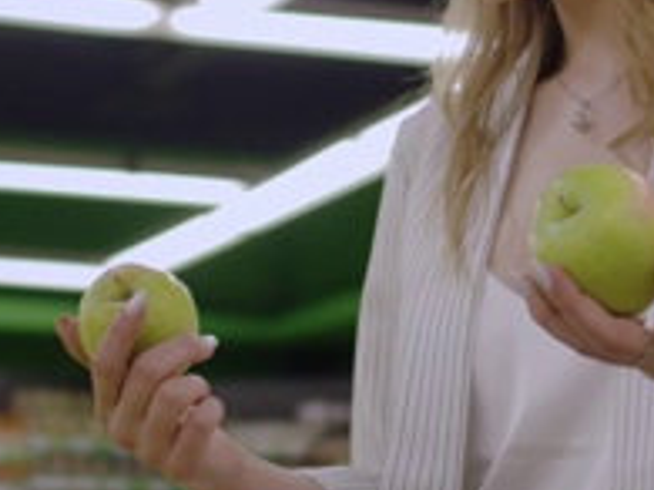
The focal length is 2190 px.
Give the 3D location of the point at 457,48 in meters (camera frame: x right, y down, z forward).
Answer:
(0.12, -0.19, 2.08)

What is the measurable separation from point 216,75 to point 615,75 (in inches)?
401

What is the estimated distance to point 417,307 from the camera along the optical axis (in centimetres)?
184

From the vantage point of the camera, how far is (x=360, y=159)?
8.97 meters

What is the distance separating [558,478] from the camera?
1697 mm

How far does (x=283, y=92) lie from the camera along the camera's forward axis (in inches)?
481

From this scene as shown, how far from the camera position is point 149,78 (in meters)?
11.5

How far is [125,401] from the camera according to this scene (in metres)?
1.61

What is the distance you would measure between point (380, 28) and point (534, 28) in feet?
18.1

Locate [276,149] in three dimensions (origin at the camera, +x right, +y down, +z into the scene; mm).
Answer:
(-290, -553, 12638)

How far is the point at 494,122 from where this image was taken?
1.93 m

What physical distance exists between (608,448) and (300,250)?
1239 centimetres

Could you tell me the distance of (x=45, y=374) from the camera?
13.5 metres

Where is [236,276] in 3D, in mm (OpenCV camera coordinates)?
(-611, 214, 14837)

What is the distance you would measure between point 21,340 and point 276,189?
5.18 metres

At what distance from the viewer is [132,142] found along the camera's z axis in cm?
1122
